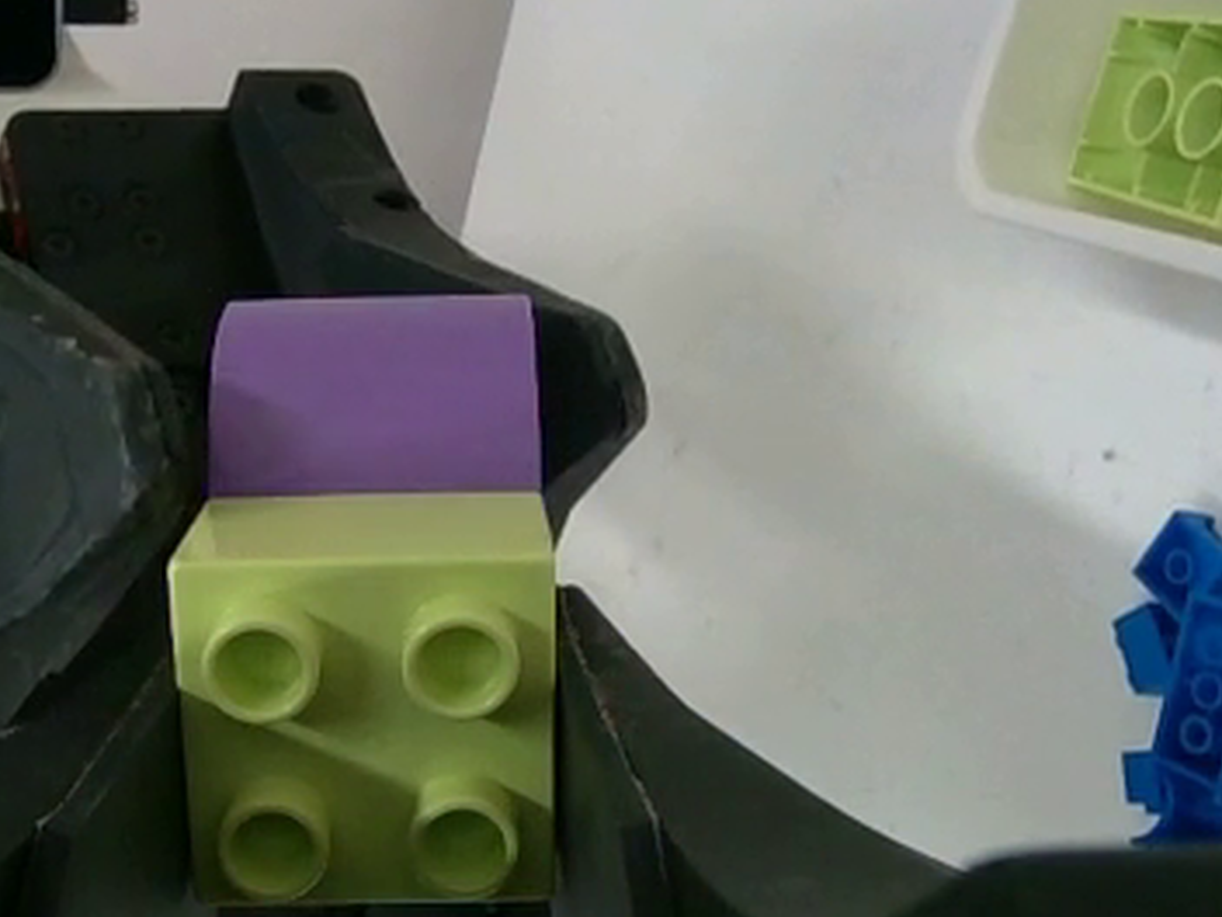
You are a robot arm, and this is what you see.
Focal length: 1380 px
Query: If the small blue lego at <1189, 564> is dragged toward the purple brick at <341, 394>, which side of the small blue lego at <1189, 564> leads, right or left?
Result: left
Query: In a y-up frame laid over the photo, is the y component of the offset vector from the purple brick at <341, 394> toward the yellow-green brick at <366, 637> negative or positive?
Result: negative
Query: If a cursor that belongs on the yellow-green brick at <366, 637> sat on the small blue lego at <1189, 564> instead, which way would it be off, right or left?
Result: right
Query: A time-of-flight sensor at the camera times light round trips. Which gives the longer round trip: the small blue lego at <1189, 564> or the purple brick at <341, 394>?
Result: the small blue lego
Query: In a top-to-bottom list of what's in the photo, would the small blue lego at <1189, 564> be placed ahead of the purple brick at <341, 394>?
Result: no
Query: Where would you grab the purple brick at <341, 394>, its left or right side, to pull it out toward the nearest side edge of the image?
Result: left
